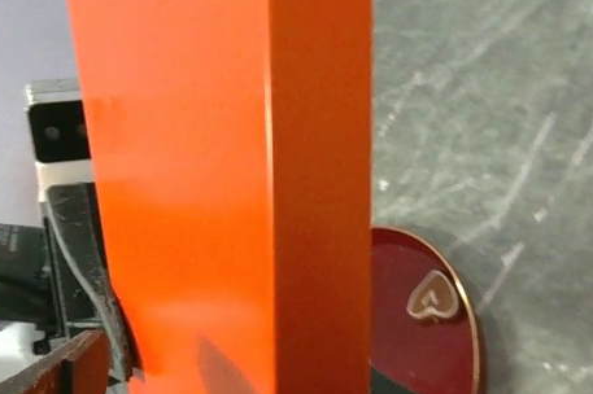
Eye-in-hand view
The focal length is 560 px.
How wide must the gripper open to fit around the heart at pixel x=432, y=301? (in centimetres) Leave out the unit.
3.9
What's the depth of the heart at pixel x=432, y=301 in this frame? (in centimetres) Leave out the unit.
46.3
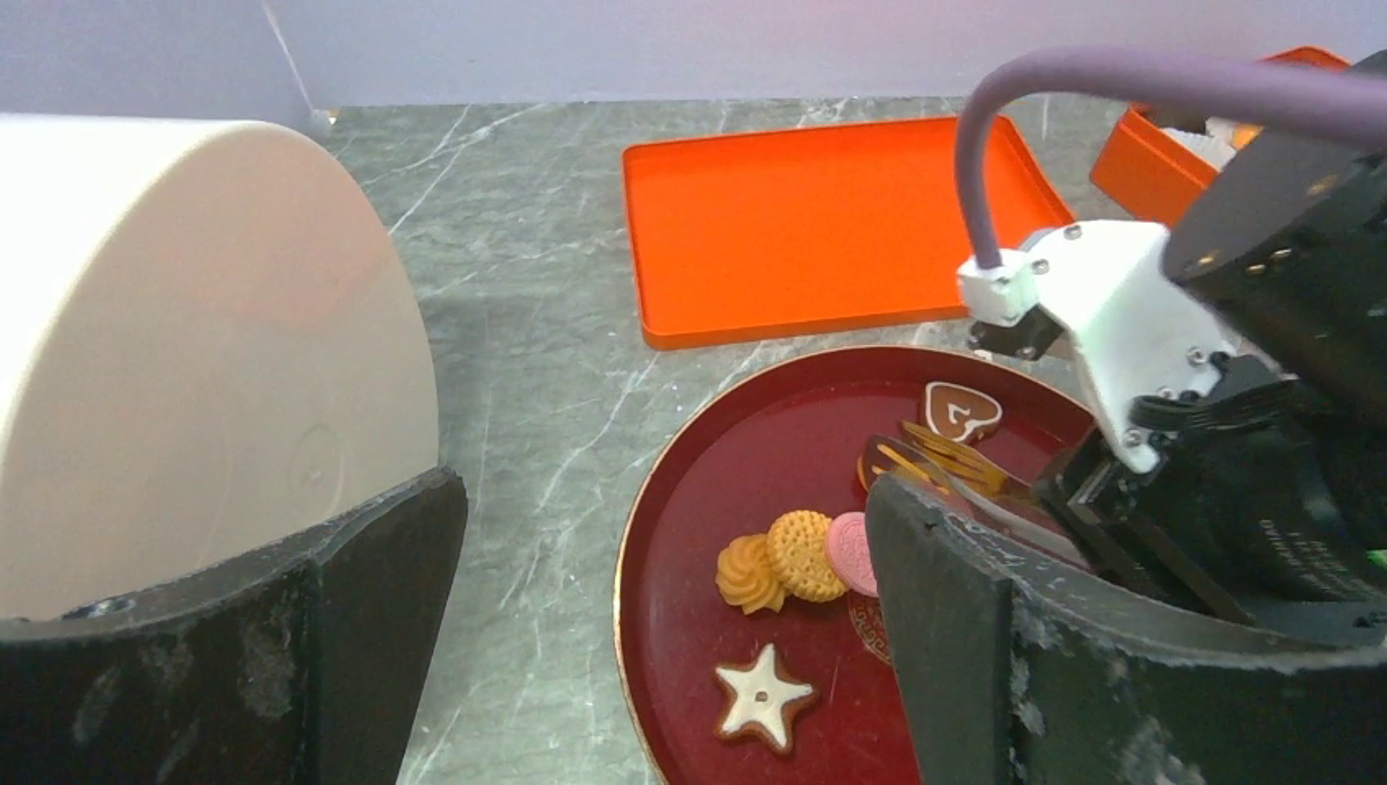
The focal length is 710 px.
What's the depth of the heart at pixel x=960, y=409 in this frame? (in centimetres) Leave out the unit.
41.2
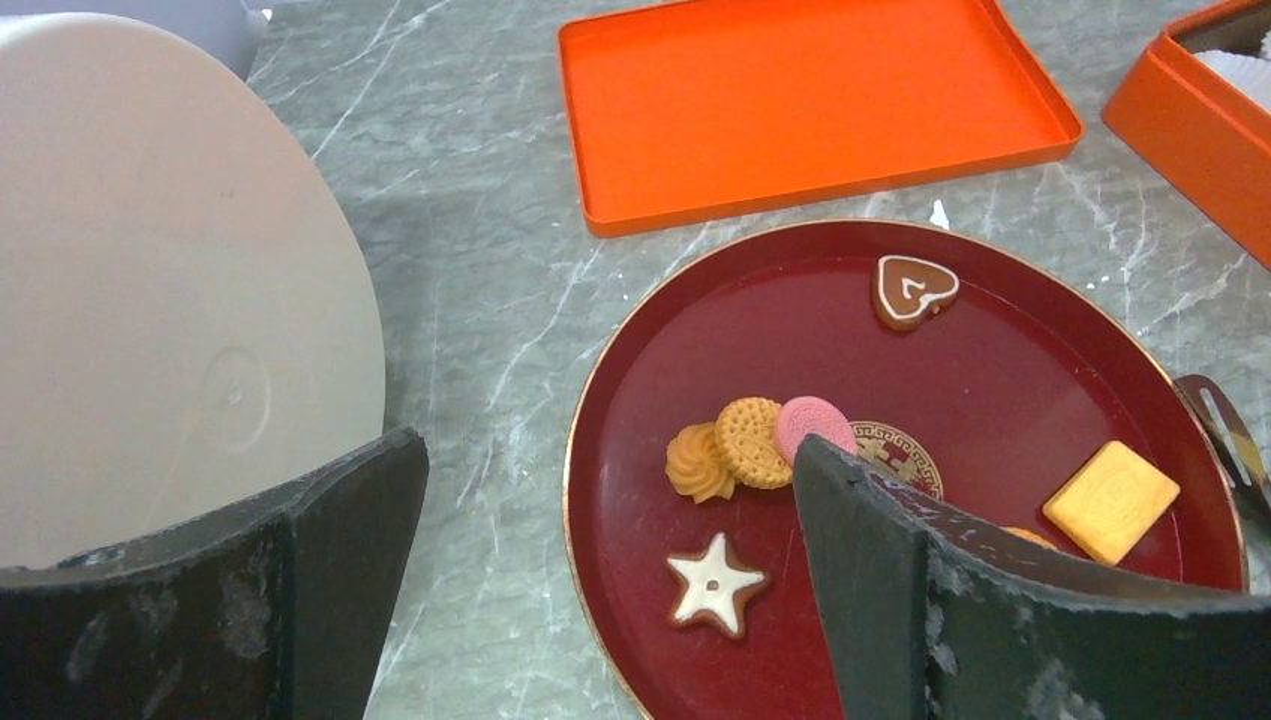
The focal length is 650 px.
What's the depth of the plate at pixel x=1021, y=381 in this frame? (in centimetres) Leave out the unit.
34.3
